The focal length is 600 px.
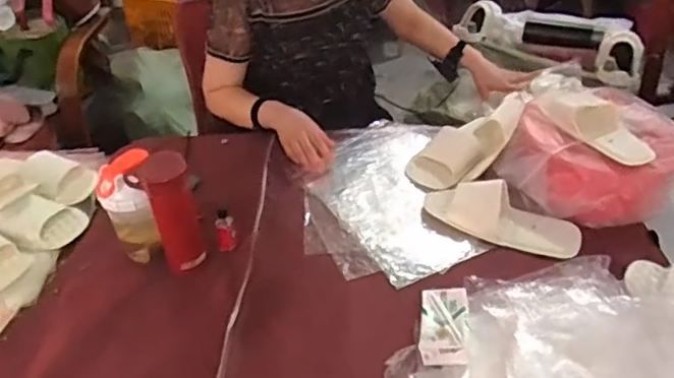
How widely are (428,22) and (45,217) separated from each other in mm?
897

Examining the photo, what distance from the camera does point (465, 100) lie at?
143.7cm

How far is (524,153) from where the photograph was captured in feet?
3.317

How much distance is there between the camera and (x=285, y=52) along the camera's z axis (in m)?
1.198

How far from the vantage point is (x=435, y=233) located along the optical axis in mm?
1001

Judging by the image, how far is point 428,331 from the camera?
2.670 feet

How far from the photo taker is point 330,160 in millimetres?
1135

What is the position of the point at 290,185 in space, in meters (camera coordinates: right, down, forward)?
(-0.086, -0.007, 1.107)

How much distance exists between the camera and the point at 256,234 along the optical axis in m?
1.018

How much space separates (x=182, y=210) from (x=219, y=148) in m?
0.340

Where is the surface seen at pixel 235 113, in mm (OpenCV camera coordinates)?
(-210, -157, 1237)

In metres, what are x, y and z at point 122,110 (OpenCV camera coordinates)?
(-0.670, -0.247, 1.868)

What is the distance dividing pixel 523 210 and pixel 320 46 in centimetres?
51.9

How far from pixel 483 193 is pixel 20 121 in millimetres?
1290

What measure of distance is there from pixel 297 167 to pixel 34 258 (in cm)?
47.9

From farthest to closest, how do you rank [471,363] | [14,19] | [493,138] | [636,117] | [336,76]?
1. [14,19]
2. [336,76]
3. [493,138]
4. [636,117]
5. [471,363]

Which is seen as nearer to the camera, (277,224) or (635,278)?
(635,278)

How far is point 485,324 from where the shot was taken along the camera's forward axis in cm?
84.5

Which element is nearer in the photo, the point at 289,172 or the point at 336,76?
the point at 289,172

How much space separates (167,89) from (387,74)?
0.977m

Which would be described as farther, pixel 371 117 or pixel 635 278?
pixel 371 117

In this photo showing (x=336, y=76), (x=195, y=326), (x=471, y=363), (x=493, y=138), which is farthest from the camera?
(x=336, y=76)

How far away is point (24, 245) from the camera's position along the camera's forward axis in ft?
3.251
